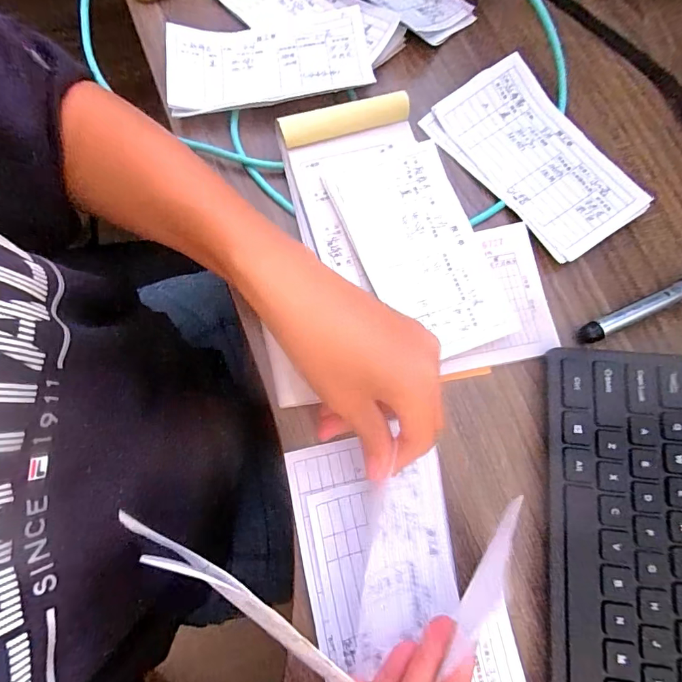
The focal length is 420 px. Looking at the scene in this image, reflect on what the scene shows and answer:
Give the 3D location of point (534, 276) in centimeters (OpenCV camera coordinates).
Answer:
(13.3, -4.4, 28.9)

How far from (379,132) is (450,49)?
10.5 cm

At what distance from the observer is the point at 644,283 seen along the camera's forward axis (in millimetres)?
295

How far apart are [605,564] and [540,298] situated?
16.4 cm

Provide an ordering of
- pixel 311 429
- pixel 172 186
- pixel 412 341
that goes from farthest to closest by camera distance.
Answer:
pixel 311 429, pixel 172 186, pixel 412 341

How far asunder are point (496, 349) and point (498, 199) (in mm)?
112

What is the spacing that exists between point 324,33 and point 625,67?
0.784ft

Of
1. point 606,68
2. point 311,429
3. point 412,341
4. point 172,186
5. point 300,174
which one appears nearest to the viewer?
point 412,341

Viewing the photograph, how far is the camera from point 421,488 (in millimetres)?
257

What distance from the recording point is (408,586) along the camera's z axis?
9.69 inches

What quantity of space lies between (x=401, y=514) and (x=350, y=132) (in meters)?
0.261

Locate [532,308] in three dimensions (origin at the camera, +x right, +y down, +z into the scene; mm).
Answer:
(131, -22, 286)

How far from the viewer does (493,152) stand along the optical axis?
0.313m

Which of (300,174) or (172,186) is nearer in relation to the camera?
(172,186)

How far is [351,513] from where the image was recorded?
258 millimetres

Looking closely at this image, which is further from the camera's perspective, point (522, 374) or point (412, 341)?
point (522, 374)

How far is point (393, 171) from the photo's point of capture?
29.6 centimetres

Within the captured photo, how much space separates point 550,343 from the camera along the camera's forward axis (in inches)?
11.06

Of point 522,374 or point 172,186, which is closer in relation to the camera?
point 172,186

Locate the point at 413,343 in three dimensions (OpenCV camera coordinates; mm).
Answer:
(33, 1, 191)

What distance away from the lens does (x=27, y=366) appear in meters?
0.161

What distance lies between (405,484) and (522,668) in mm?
124

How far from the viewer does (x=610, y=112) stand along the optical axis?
32.2 centimetres
